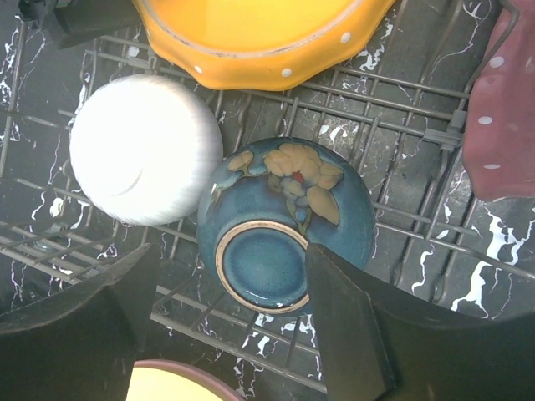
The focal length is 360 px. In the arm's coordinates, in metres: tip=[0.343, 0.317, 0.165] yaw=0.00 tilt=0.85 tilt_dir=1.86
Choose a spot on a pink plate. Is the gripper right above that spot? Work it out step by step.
Pink plate: at (527, 133)
Where the gripper would land: (260, 233)
Error right in the image ≈ 0.128 m
Error up in the image ≈ 0.051 m
Image right, in the arm's axes = (cos(yaw), sin(yaw)) = (cos(0.00), sin(0.00)) = (1.000, 0.000)
Image up, in the arm's axes = (-sin(yaw), cos(yaw)) = (0.000, 1.000)
Move = error right × image right + error up × image up = 0.128 × (1.000, 0.000) + 0.051 × (0.000, 1.000) = (0.128, 0.051) m
Target = tip + move = (0.343, 0.317) + (0.128, 0.051) = (0.471, 0.368) m
Length of the move = √(0.128² + 0.051²) = 0.138 m
Lined up (within 0.02 m)? 0.138 ≥ 0.02, so no
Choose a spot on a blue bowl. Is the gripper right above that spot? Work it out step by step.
Blue bowl: at (286, 200)
Where the gripper would land: (260, 233)
Error right in the image ≈ 0.013 m
Error up in the image ≈ 0.018 m
Image right, in the arm's axes = (cos(yaw), sin(yaw)) = (cos(0.00), sin(0.00)) = (1.000, 0.000)
Image up, in the arm's axes = (-sin(yaw), cos(yaw)) = (0.000, 1.000)
Move = error right × image right + error up × image up = 0.013 × (1.000, 0.000) + 0.018 × (0.000, 1.000) = (0.013, 0.018) m
Target = tip + move = (0.343, 0.317) + (0.013, 0.018) = (0.356, 0.335) m
Length of the move = √(0.013² + 0.018²) = 0.022 m
Lined up (within 0.02 m)? 0.022 ≥ 0.02, so no
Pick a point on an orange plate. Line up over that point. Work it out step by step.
Orange plate: at (247, 43)
Where the gripper would land: (260, 233)
Error right in the image ≈ -0.015 m
Error up in the image ≈ 0.112 m
Image right, in the arm's axes = (cos(yaw), sin(yaw)) = (cos(0.00), sin(0.00)) = (1.000, 0.000)
Image up, in the arm's axes = (-sin(yaw), cos(yaw)) = (0.000, 1.000)
Move = error right × image right + error up × image up = -0.015 × (1.000, 0.000) + 0.112 × (0.000, 1.000) = (-0.015, 0.112) m
Target = tip + move = (0.343, 0.317) + (-0.015, 0.112) = (0.328, 0.429) m
Length of the move = √((-0.015)² + 0.112²) = 0.113 m
Lined up to begin with (within 0.02 m)? 0.113 ≥ 0.02, so no
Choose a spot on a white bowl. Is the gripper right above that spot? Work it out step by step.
White bowl: at (145, 148)
Where the gripper would land: (260, 233)
Error right in the image ≈ -0.078 m
Error up in the image ≈ 0.049 m
Image right, in the arm's axes = (cos(yaw), sin(yaw)) = (cos(0.00), sin(0.00)) = (1.000, 0.000)
Image up, in the arm's axes = (-sin(yaw), cos(yaw)) = (0.000, 1.000)
Move = error right × image right + error up × image up = -0.078 × (1.000, 0.000) + 0.049 × (0.000, 1.000) = (-0.078, 0.049) m
Target = tip + move = (0.343, 0.317) + (-0.078, 0.049) = (0.265, 0.366) m
Length of the move = √((-0.078)² + 0.049²) = 0.092 m
Lined up (within 0.02 m)? 0.092 ≥ 0.02, so no
